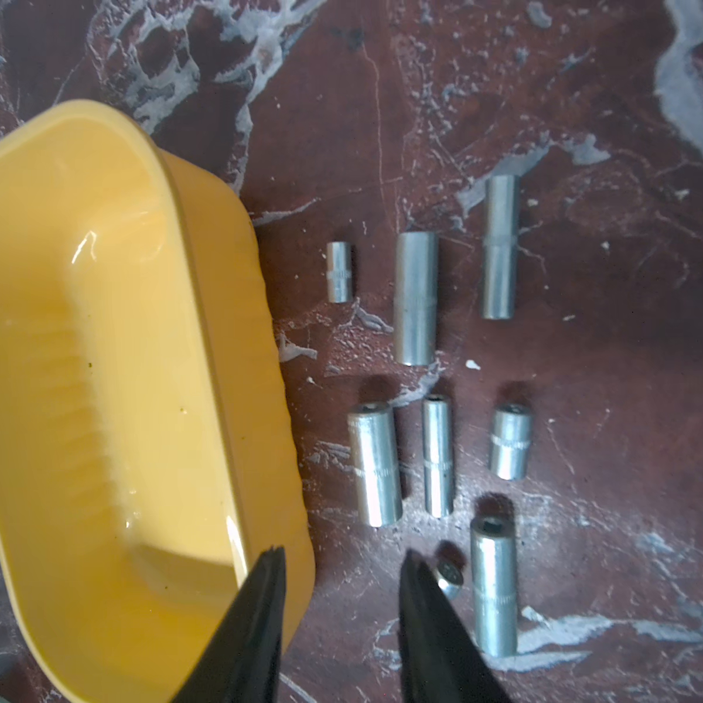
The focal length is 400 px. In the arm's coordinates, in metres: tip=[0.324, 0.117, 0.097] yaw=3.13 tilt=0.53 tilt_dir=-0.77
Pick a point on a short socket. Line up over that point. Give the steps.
Short socket: at (371, 416)
Spot straight below the gripper: (418, 447)
Error right in the picture ≈ -0.015 m
Error up in the picture ≈ 0.017 m
Picture right, in the arm's axes = (cos(yaw), sin(yaw)) = (cos(3.13), sin(3.13)) = (-1.000, 0.012)
Picture up, in the arm's axes = (-sin(yaw), cos(yaw)) = (-0.012, -1.000)
Move = error right · picture right + error up · picture up = -0.015 · (-1.000, 0.012) + 0.017 · (-0.012, -1.000) = (0.015, -0.017) m
New position = tip + move = (0.324, 0.117) + (0.015, -0.017) = (0.339, 0.100) m
Length of the move = √(0.015² + (-0.017)²) = 0.023 m
Lined up to begin with (within 0.02 m)? 0.023 ≥ 0.02, so no
